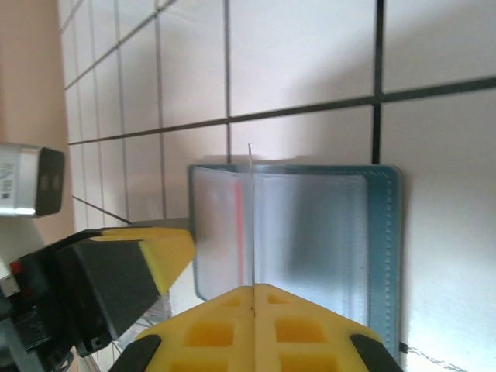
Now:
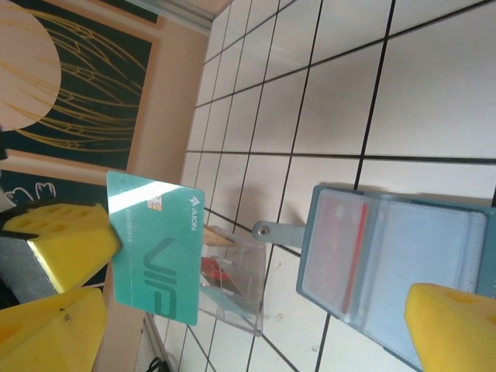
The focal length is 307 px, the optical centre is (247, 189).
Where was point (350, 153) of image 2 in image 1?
[217, 118]
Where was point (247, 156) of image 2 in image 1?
[122, 140]
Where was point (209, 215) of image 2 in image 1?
[104, 216]
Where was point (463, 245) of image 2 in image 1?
[347, 219]
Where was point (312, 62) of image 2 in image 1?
[159, 6]
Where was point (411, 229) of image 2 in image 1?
[290, 206]
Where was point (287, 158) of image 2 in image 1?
[157, 136]
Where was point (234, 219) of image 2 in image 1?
[126, 217]
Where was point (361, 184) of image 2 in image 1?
[235, 154]
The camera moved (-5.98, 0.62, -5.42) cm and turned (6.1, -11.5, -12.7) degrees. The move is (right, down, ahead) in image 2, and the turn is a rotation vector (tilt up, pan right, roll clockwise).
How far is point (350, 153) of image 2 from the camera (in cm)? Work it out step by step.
Same point in image 1: (217, 118)
Lens distortion: small
With the camera's turn undone = (217, 118) rotated by (-6.1, 11.5, 12.7) degrees = (291, 153)
Disparity in x = 291 - 350 = -59 px
Pixels from centre = 291 - 247 = 44 px
Depth = (focal length * move right - pixels from centre * move ahead) / disparity = (307 * (-5.98) - 44 * (-5.42)) / (-59) = (-1835.86 - (-238.48)) / (-59) = -1597.38 / (-59) = 27.1 cm
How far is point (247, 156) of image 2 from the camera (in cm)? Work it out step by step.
Same point in image 1: (122, 140)
Lens distortion: small
With the camera's turn undone = (122, 140) rotated by (-6.1, 11.5, 12.7) degrees = (199, 157)
Disparity in x = 199 - 247 = -48 px
Pixels from centre = 199 - 247 = -48 px
Depth = (focal length * move right - pixels from centre * move ahead) / disparity = (307 * (-5.98) - (-48) * (-5.42)) / (-48) = (-1835.86 - 260.16) / (-48) = -2096.02 / (-48) = 43.7 cm
